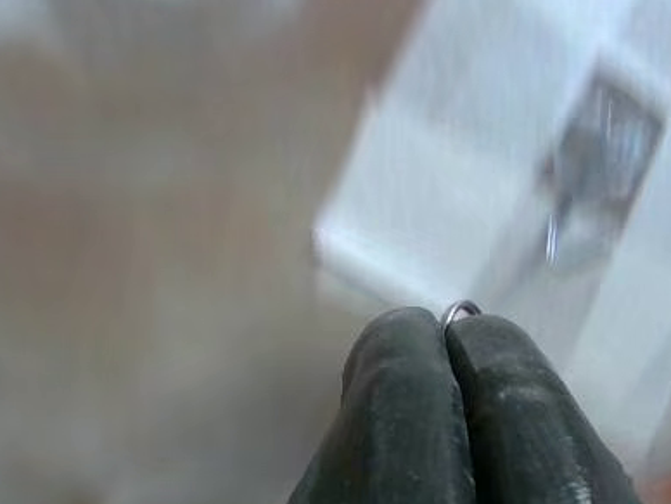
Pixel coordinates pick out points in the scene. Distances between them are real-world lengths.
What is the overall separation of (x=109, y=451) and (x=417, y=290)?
0.061m

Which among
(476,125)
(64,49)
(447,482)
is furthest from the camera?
(476,125)

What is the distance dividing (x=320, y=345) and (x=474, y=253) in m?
0.034

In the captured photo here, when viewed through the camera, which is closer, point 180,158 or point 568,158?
point 180,158

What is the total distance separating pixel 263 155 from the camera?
11.4 centimetres

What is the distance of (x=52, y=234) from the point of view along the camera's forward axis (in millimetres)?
107

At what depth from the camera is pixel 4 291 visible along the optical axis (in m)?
0.107

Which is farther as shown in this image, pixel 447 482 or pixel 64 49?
pixel 64 49

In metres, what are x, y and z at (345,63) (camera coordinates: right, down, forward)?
(0.002, -0.030, 0.115)

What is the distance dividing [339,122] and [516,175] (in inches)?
1.41

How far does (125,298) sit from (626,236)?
0.325 feet

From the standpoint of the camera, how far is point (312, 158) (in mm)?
117

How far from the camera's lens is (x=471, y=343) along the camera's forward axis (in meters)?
0.085

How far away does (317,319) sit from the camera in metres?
0.124

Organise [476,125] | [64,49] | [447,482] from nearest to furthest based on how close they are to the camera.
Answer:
[447,482], [64,49], [476,125]

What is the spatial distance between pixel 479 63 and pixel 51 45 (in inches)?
2.67

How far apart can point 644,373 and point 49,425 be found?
0.415ft

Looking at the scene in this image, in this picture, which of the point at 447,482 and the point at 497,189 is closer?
the point at 447,482

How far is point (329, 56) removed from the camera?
11.4 cm

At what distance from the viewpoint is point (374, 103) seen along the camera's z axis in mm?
118

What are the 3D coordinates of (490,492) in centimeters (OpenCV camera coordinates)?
(1.4, 2.1, 5.9)

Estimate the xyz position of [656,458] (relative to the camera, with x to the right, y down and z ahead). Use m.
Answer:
(0.081, 0.052, 0.169)

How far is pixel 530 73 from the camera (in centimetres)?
12.5
